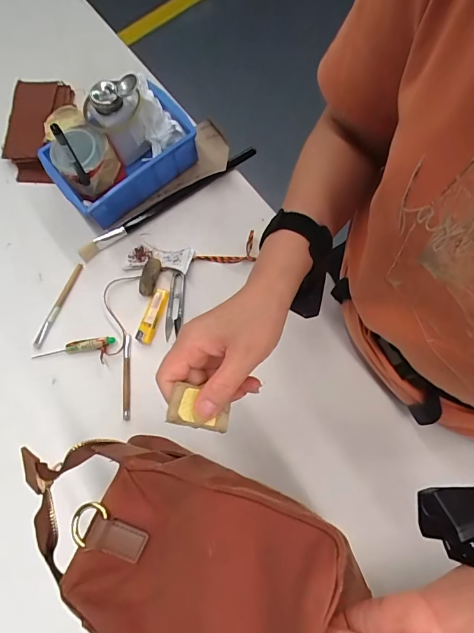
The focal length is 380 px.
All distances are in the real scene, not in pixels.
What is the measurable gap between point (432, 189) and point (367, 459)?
353mm

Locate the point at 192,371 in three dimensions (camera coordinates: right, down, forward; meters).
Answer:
(-0.035, 0.043, 0.299)

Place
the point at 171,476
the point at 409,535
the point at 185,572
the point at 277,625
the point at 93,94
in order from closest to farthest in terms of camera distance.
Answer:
the point at 277,625, the point at 185,572, the point at 171,476, the point at 409,535, the point at 93,94

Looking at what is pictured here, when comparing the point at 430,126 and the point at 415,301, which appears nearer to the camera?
the point at 430,126

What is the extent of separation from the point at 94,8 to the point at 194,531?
793 mm

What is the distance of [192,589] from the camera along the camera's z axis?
221mm

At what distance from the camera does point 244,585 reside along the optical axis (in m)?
0.22

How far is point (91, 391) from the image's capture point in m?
0.51

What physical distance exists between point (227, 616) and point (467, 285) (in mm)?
237

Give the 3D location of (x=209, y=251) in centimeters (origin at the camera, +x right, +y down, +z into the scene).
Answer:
(-3.8, -9.2, 53.9)

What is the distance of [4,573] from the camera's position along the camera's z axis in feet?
1.53

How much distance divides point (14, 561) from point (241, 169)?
23.96 inches

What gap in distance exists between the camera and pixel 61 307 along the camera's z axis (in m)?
0.54

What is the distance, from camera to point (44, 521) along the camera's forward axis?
292mm

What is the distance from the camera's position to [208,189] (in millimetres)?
572

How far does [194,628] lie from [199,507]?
0.06 meters

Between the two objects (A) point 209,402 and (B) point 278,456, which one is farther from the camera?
(B) point 278,456

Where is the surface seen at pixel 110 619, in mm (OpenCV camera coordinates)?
(-79, 189, 237)

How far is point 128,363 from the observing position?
0.51 meters

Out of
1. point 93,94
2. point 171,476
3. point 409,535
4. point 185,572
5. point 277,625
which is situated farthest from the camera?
point 93,94

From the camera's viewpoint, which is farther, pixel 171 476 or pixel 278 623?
pixel 171 476

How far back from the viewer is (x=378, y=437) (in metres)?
0.47

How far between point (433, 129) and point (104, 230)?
1.507 ft
